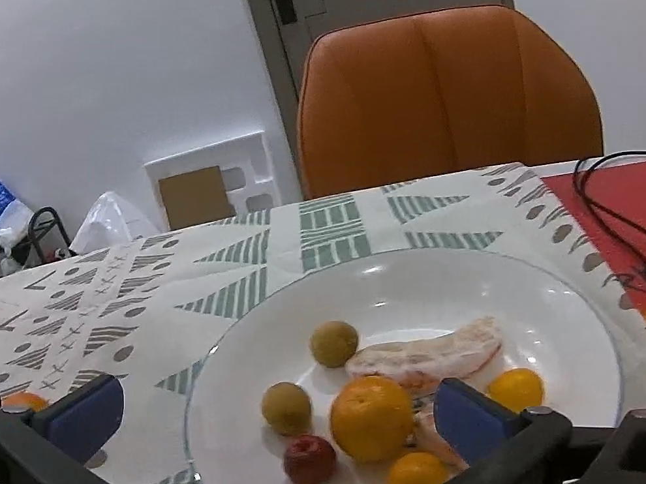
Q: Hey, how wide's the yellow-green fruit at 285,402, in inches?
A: 1.0 inches wide.
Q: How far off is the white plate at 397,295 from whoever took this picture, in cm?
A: Estimated at 29.1 centimeters.
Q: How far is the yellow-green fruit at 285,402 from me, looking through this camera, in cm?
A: Roughly 23.5 centimeters.
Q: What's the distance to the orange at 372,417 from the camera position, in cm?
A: That's 20.0 centimeters.
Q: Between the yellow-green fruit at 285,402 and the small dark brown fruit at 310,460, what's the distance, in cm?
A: 3.7 centimeters
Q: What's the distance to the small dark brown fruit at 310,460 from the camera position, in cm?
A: 20.5 centimeters.
